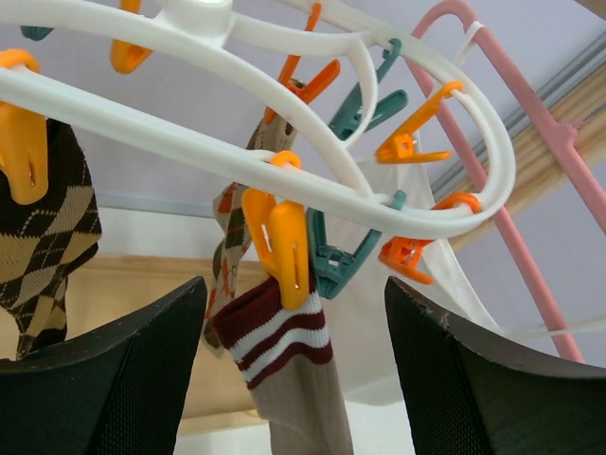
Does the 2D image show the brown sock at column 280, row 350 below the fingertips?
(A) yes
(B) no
A

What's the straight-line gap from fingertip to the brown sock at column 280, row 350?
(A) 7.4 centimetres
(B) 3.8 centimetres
B

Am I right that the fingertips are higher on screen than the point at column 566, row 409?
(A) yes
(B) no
A

